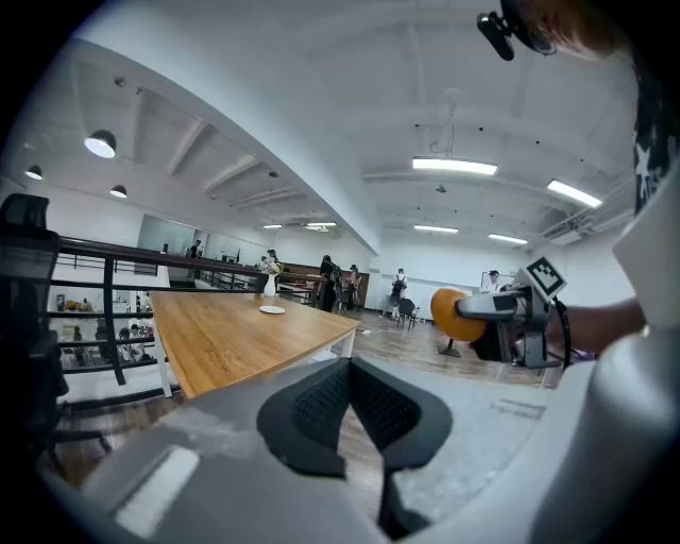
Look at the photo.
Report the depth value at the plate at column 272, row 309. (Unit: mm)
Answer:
around 936 mm
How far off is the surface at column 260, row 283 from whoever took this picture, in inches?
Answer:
around 60.2 in
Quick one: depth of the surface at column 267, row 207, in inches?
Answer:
around 231.0 in
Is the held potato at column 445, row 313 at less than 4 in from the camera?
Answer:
no
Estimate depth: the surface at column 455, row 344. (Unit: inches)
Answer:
around 116.1 in
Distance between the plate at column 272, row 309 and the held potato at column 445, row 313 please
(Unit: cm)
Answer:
around 95.0 cm
